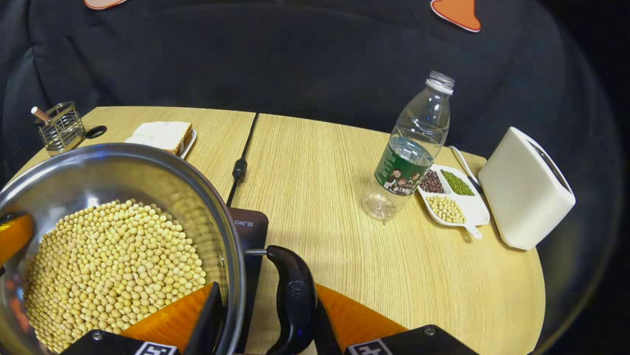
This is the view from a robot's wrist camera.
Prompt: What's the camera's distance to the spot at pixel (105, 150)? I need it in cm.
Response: 17.4 centimeters.

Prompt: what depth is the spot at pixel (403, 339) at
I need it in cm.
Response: 7.0 centimeters.

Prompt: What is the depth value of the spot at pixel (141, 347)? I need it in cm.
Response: 4.9 centimeters.

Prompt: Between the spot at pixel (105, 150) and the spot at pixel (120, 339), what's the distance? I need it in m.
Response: 0.209 meters.

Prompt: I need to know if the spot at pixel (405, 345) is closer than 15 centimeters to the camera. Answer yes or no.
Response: Yes.

